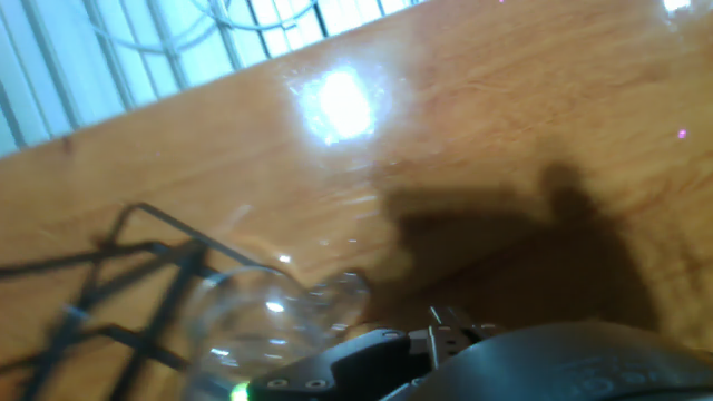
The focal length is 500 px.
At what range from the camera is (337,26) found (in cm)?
38.0

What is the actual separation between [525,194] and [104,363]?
1.173 feet

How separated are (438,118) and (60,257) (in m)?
0.313

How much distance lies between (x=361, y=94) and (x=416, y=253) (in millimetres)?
130

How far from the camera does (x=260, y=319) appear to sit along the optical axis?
15.70 inches

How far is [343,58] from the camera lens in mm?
380

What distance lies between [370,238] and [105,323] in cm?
22.0

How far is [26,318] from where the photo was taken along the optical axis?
1.316 ft

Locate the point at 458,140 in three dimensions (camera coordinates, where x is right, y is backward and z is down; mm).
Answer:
(72, -383, -47)

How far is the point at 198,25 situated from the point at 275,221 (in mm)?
159

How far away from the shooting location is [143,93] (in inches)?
15.28

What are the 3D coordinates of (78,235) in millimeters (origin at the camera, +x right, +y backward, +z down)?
(-222, -395, 26)

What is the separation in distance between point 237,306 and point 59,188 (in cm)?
16.5

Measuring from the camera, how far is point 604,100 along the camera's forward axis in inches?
14.92

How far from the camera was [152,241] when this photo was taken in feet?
1.293

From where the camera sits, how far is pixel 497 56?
37.7cm

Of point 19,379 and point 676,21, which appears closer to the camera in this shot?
point 676,21

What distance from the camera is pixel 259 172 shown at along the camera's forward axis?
38.8 centimetres

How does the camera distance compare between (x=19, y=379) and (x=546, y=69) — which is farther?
(x=19, y=379)

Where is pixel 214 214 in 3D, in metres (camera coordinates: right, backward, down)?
(-0.116, -0.392, 0.009)
